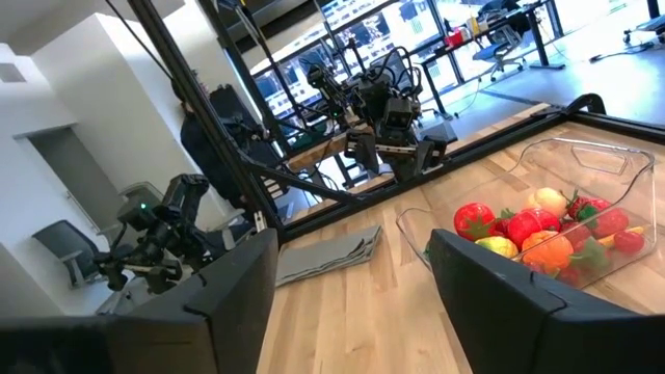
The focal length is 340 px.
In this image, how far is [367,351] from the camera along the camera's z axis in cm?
42.0

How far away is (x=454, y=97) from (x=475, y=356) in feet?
14.218

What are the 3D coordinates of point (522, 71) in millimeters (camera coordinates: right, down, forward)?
(2441, -1467, 4301)

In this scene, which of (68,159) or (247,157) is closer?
(247,157)

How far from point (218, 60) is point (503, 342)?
4.343 metres

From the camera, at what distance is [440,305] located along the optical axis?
434mm

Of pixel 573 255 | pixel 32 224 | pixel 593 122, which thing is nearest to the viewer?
pixel 573 255

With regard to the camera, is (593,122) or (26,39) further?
(26,39)

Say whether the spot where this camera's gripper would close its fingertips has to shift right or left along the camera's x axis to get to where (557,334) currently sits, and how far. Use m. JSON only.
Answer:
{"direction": "right", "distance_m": 0.028}

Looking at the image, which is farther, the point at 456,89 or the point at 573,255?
the point at 456,89

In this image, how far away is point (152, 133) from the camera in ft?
12.487

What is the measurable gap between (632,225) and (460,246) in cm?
39.5

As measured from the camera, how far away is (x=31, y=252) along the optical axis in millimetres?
2876

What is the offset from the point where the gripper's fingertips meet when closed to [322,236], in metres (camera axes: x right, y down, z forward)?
(-0.032, 0.103, 0.713)

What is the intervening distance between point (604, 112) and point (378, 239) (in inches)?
21.27

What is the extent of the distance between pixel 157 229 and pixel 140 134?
3.490m

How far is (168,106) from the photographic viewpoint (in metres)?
3.962

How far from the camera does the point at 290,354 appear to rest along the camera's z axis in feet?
1.574

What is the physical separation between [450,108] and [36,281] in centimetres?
441.2

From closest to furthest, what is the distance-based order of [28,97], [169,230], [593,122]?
[593,122] < [169,230] < [28,97]

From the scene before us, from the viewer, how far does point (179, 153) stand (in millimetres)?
3862

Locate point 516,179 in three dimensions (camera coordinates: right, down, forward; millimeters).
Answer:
(343, -12, 623)

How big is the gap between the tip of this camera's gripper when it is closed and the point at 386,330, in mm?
374

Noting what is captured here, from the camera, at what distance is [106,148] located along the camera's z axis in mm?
3838

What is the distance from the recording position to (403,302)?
18.41 inches

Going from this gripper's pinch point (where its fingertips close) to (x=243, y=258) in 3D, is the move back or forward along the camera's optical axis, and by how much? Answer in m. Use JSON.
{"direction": "back", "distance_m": 0.026}

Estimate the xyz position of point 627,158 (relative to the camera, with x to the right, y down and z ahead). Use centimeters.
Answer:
(45.9, -4.3, 52.0)
